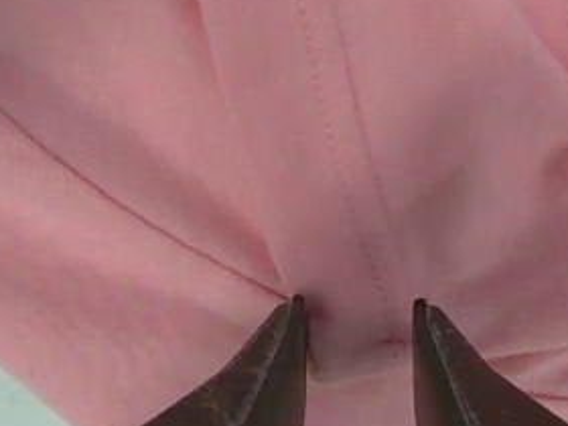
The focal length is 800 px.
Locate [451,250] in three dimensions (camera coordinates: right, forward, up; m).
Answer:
(0.033, 0.154, -0.007)

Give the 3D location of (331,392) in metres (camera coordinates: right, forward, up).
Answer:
(0.010, 0.161, -0.036)

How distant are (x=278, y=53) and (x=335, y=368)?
6.2 centimetres

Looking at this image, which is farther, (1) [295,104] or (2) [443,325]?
(1) [295,104]

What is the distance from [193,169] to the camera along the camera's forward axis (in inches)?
6.19

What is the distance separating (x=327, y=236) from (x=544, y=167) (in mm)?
45

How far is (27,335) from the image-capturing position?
0.166 metres

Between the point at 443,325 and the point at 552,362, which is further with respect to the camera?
the point at 552,362

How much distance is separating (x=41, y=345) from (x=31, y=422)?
0.017 metres

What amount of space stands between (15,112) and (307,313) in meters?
0.067

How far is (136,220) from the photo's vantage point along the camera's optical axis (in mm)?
157

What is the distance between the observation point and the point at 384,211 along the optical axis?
154mm

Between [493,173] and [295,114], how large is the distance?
0.132 feet

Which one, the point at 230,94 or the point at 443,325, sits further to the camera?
the point at 230,94

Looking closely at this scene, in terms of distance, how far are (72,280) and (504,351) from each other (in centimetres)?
8.6

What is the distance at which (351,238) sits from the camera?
155 mm

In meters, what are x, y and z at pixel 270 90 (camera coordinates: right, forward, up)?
(-0.002, 0.152, 0.023)

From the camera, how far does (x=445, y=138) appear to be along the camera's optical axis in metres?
0.152

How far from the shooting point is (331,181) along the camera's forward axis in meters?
0.154

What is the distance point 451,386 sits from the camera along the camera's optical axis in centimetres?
10.1

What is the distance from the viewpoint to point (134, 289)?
160mm
